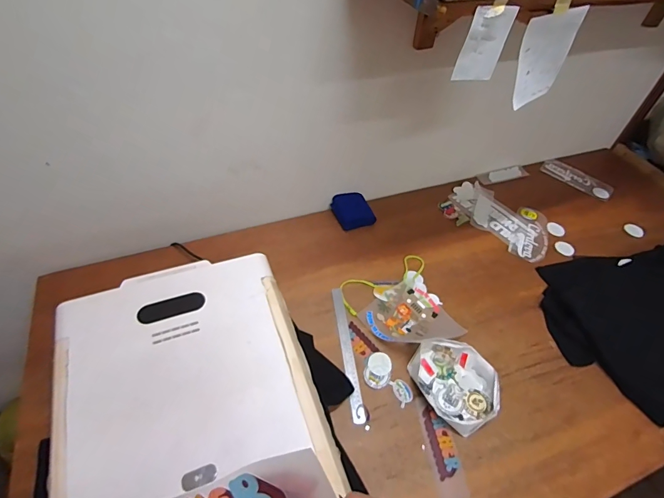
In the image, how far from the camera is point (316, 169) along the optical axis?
1.120 meters

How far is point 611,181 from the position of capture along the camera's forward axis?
4.531 feet

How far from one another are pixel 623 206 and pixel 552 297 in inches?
22.30

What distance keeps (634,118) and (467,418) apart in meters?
1.395

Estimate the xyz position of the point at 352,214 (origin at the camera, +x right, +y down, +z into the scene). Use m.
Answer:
(0.061, -0.102, 1.105)

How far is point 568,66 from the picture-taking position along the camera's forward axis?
1.235m

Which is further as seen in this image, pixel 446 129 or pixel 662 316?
pixel 446 129

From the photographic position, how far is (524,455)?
29.95 inches

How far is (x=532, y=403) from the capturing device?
2.708 feet

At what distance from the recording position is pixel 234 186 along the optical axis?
1.049 meters

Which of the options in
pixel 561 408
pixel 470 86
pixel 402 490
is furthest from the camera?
pixel 470 86

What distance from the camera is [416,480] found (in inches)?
28.35

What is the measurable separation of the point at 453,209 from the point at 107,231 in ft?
3.303

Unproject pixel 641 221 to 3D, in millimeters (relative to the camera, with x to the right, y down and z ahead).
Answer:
(1023, -90, 1245)

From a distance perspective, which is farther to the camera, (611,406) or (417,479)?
(611,406)

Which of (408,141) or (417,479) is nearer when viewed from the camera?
(417,479)

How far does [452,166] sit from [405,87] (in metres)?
0.352

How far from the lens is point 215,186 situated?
1.022 m

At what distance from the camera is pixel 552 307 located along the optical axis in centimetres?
99.6

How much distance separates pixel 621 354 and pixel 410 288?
0.522m

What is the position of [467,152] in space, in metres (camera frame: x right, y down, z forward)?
(0.464, -0.330, 1.285)

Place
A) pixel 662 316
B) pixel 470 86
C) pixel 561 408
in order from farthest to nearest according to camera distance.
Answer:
1. pixel 470 86
2. pixel 662 316
3. pixel 561 408

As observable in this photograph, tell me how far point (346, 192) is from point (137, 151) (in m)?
0.589
